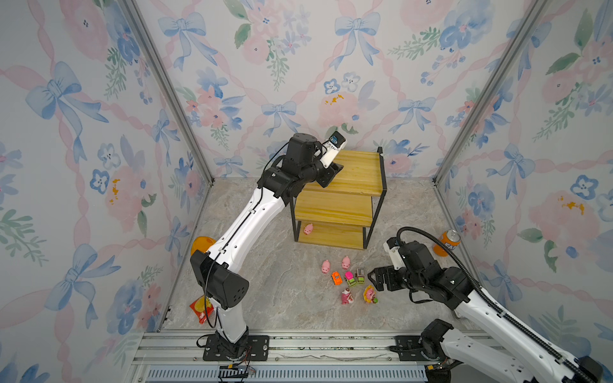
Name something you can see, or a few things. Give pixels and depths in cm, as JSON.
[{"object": "pink figure toy", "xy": [347, 298], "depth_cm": 81.7}, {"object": "pink pig toy on shelf", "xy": [307, 230], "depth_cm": 99.7}, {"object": "orange toy car", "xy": [337, 280], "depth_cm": 87.7}, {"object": "green pink toy truck", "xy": [348, 275], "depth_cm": 87.8}, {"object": "pink yellow doll toy", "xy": [369, 294], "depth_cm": 81.7}]
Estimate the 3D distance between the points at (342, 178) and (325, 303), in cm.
44.6
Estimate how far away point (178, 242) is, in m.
0.995
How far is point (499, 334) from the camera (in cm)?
46.2
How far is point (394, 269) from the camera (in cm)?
67.9
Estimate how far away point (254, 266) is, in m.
0.932
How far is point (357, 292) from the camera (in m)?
0.874
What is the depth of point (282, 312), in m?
0.828
